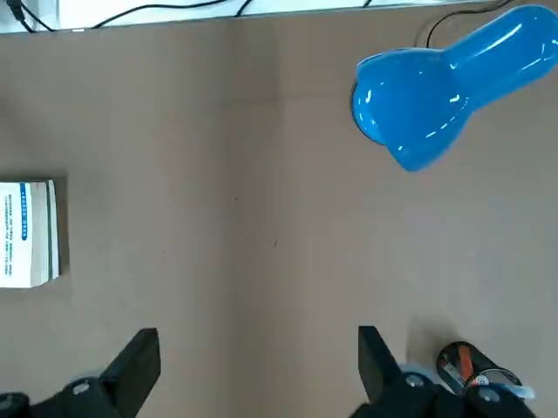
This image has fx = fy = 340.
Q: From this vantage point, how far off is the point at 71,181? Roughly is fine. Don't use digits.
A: twenty-three inches
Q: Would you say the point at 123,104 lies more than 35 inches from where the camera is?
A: nope
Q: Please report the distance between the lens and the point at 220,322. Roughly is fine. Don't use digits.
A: twenty-three inches
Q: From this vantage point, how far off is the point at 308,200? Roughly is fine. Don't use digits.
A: twenty-three inches
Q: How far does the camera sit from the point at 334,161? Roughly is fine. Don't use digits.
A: twenty-two inches
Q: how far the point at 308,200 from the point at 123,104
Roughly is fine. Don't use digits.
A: fourteen inches
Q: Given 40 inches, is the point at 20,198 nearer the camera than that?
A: yep
